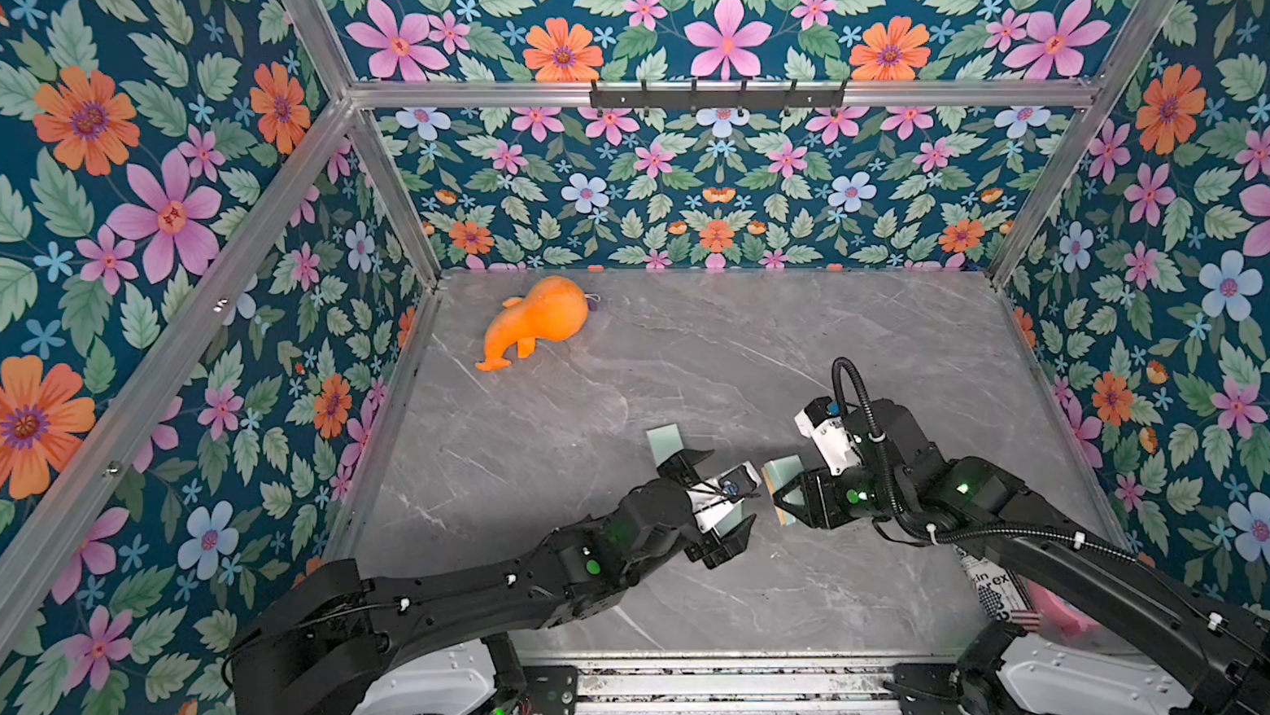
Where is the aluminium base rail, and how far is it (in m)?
(787, 699), 0.764 m
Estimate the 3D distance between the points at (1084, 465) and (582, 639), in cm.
86.2
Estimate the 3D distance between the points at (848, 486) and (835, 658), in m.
0.29
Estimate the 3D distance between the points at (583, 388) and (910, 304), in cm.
65.6
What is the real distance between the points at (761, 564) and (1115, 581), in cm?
48.6
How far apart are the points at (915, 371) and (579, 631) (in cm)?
70.6
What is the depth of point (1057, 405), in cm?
108.8
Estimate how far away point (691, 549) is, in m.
0.72
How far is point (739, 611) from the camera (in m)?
0.82
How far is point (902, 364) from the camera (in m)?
1.09
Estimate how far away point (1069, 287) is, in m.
1.06
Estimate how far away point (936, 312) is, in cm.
115.9
